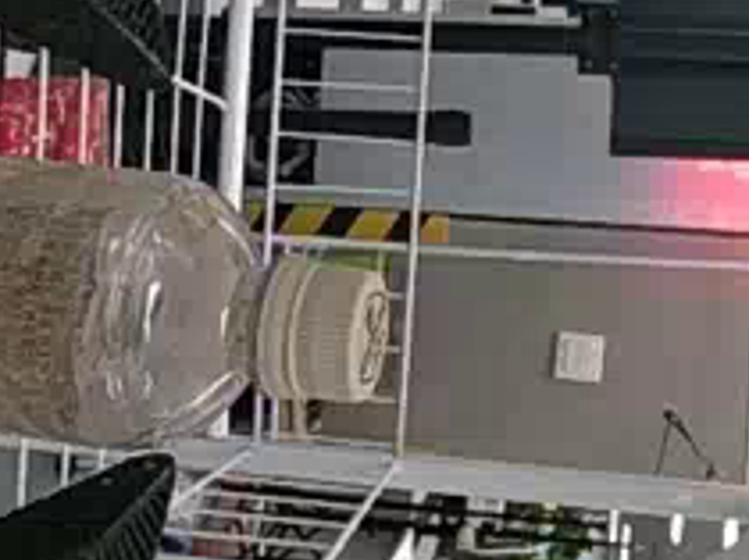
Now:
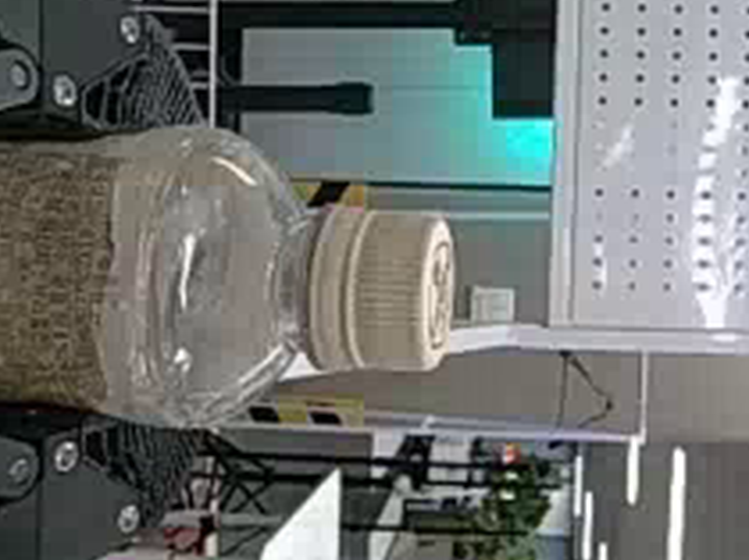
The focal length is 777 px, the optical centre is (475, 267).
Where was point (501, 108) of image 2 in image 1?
[618, 142]
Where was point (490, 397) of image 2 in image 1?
[572, 453]
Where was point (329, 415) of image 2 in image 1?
hidden
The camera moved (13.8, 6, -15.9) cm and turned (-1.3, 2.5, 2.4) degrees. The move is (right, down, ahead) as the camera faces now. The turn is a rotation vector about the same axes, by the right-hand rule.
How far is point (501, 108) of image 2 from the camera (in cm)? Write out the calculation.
Match in image 1: (618, 142)
Lens distortion: small
Corrected for the turn = (618, 142) rotated by (1.3, -2.5, -2.4) degrees = (578, 120)
Shift in x = 578 − 501 = 77 px
Pixels from centre = 578 − 475 = 103 px
Depth = (focal length × move right − pixels from centre × move ahead) / shift = (777 × 13.8 − 103 × (-15.9)) / 77 = (10722.6 − (-1637.7)) / 77 = 12360.3 / 77 = 160.5 cm
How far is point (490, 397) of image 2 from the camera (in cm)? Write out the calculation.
Match in image 1: (572, 453)
Lens distortion: small
Corrected for the turn = (572, 453) rotated by (1.3, -2.5, -2.4) degrees = (545, 430)
Shift in x = 545 − 490 = 55 px
Pixels from centre = 545 − 475 = 70 px
Depth = (focal length × move right − pixels from centre × move ahead) / shift = (777 × 13.8 − 70 × (-15.9)) / 55 = (10722.6 − (-1113)) / 55 = 11835.6 / 55 = 215.2 cm
